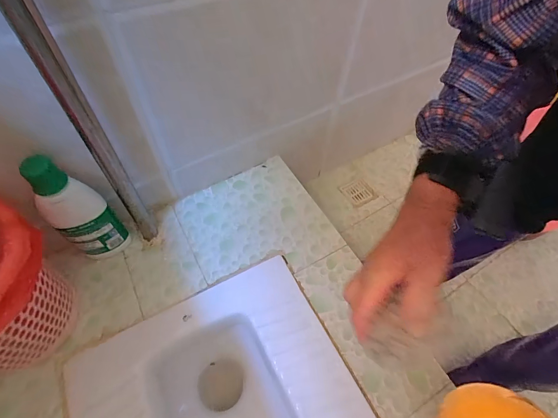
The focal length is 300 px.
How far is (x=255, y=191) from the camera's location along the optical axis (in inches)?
27.49

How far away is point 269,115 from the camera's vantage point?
24.95 inches

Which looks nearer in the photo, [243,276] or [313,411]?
[313,411]

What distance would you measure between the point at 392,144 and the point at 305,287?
731 mm

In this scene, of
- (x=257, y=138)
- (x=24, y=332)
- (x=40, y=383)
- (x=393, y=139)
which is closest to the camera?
(x=24, y=332)

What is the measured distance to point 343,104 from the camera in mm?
745

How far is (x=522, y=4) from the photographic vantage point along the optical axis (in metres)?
0.232

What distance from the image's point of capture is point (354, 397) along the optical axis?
0.501 meters

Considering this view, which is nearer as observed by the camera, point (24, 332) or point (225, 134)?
point (24, 332)

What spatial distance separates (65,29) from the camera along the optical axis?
0.349 meters

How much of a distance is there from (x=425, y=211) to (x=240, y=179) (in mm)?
514

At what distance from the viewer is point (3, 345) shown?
1.302 ft

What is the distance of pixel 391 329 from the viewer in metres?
0.245

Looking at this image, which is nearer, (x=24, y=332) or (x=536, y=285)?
(x=24, y=332)

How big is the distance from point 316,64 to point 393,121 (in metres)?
0.511

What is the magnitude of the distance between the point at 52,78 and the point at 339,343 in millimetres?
575

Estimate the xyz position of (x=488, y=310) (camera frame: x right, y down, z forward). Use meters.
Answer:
(0.533, 0.257, 0.765)

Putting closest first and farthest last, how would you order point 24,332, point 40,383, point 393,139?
point 24,332
point 40,383
point 393,139

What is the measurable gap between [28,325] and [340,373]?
47.8 centimetres

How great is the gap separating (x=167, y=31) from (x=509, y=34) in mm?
390

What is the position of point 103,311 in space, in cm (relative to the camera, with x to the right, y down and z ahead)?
(-32.3, 18.9, 55.4)

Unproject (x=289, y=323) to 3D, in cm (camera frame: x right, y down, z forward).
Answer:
(1.9, 21.4, 56.4)

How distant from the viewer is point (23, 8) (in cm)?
29.7
